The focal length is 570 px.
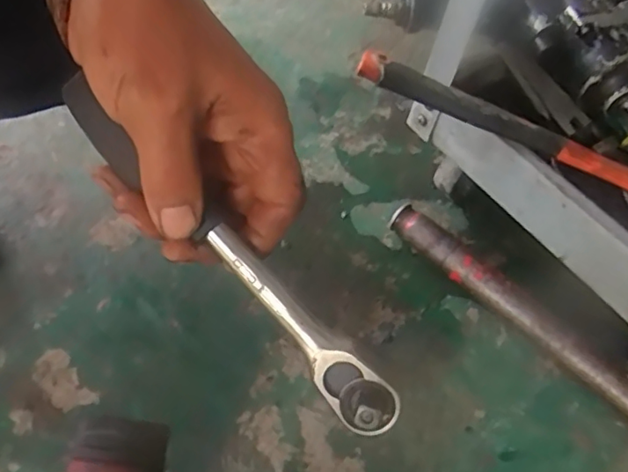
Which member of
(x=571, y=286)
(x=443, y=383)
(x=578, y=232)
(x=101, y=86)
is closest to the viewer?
(x=101, y=86)

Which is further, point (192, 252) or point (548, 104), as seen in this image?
point (548, 104)

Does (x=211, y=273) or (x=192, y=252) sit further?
(x=211, y=273)

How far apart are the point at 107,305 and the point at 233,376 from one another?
0.131 metres

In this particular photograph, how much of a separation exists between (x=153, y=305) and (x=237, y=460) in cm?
15.7

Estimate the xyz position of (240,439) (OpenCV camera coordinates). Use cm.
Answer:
(-5.9, 16.4, 46.0)

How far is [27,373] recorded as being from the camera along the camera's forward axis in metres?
0.474

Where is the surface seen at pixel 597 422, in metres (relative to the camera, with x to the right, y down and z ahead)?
(0.242, 0.159, 0.487)

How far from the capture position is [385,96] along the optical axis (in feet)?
2.299

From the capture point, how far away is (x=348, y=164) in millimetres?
627

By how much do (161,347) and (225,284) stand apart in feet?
0.254

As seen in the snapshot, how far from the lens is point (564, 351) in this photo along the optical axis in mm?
498

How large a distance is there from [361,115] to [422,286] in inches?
8.84

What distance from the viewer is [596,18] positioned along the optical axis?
0.452 meters

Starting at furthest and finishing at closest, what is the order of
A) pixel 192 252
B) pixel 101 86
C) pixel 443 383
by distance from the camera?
1. pixel 443 383
2. pixel 192 252
3. pixel 101 86

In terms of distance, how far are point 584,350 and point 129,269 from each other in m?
0.412

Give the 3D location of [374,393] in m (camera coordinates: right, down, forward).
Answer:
(0.026, 0.068, 0.249)

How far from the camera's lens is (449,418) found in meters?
0.471

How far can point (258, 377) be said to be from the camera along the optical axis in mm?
488

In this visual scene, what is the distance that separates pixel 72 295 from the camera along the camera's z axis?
1.685 feet

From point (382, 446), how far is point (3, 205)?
1.407ft

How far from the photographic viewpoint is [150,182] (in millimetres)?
221

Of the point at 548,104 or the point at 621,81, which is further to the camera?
the point at 548,104
